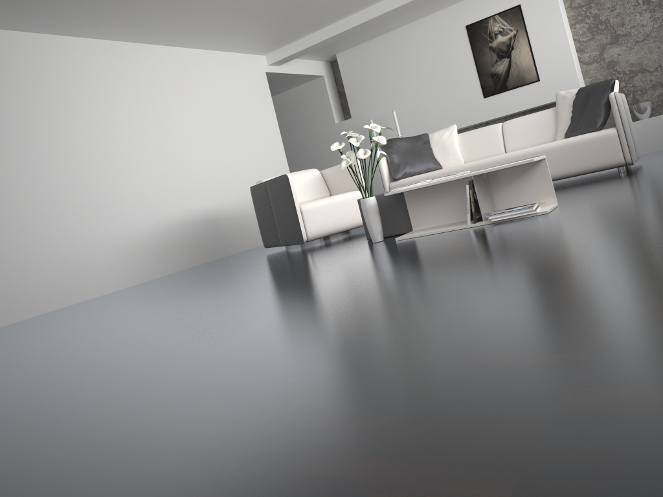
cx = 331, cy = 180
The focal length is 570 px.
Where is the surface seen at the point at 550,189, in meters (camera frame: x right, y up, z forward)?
(1.31, -0.06, 3.42)

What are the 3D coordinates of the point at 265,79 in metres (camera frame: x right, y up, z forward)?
(-0.90, 1.38, 7.80)

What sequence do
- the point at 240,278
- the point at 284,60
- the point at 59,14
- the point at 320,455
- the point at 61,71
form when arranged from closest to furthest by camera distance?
the point at 320,455 → the point at 240,278 → the point at 59,14 → the point at 61,71 → the point at 284,60

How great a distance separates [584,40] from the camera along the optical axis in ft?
23.2

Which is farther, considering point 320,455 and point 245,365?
point 245,365

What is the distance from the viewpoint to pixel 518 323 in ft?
4.21

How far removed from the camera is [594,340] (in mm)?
1059

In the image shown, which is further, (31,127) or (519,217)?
(31,127)

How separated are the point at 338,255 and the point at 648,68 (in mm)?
5131

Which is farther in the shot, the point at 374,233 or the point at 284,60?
the point at 284,60

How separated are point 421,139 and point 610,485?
17.8ft

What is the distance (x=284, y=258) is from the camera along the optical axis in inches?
174

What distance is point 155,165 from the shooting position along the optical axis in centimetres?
602

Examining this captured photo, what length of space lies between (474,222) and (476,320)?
208cm

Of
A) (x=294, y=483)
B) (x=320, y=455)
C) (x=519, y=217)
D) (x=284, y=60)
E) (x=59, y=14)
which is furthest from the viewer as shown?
(x=284, y=60)

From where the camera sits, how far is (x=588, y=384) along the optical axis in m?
0.88

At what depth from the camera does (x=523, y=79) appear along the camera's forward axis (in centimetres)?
726

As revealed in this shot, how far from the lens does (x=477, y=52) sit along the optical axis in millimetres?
7555

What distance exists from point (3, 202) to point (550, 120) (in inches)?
193

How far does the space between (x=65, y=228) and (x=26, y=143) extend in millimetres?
812

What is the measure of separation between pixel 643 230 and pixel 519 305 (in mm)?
871

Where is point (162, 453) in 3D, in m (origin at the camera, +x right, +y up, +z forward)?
(-0.30, -0.49, 1.02)

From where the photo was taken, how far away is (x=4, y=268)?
15.1ft
